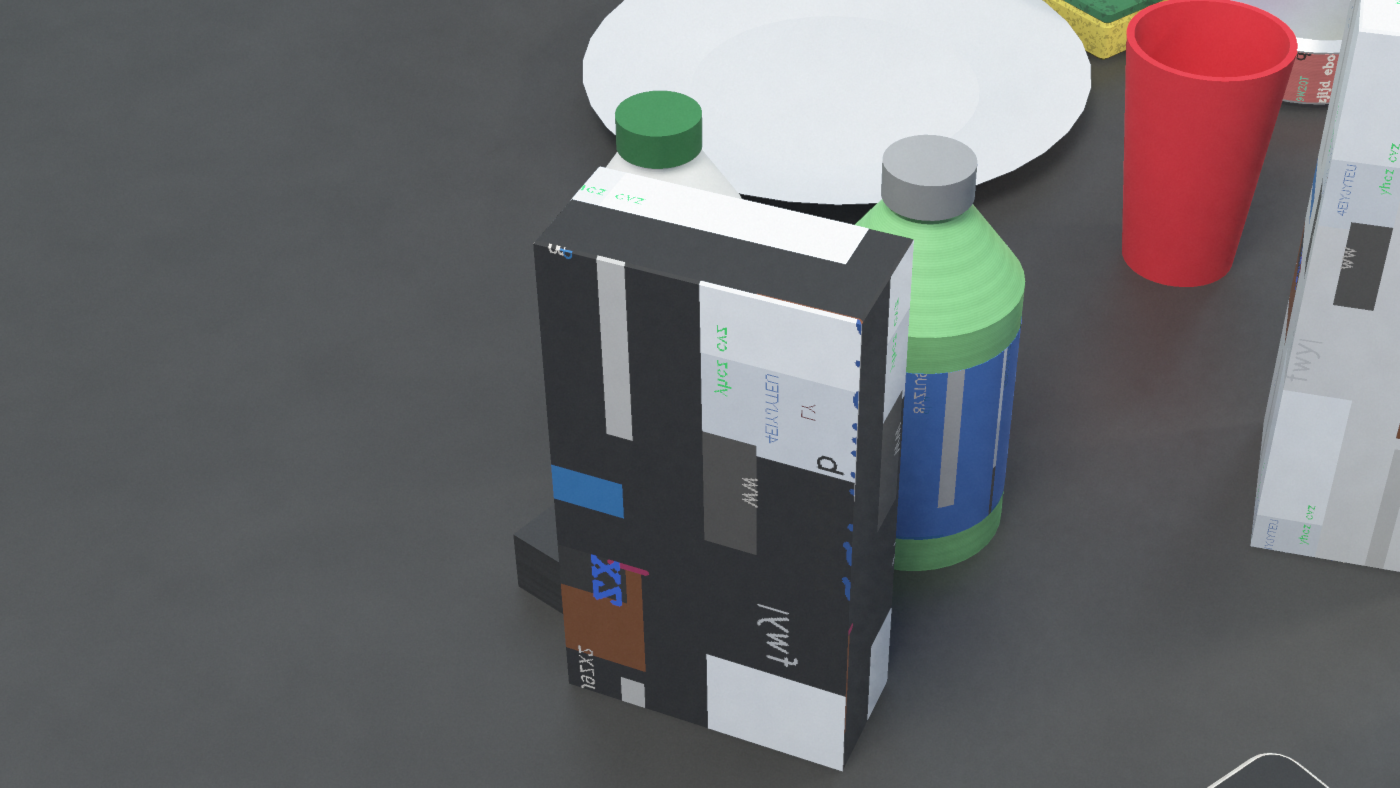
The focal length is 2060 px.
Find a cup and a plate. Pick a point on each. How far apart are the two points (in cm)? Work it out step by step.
Cup: pixel (1197, 132), depth ≈ 79.4 cm
Plate: pixel (846, 83), depth ≈ 97.0 cm
Difference in the image plane ≈ 13.1 cm
Depth difference = 97.0 − 79.4 = 17.6 cm
Total distance = √(difference in the image plane² + depth difference²) = √(13.1² + 17.6²) = 21.9 cm
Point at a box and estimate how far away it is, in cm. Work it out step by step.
Pixel: (725, 456)
Edge pixels: (551, 458), (898, 479)
Apparent size = √((898 − 551)² + (479 − 458)²) = 348 px
Real size ≈ 10.4 cm
Distance = focal length × real size / apparent size = 2060 × 10.4 / 348 = 61.6 cm
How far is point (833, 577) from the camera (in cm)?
60.0
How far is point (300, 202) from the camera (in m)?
0.907
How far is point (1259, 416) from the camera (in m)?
0.784
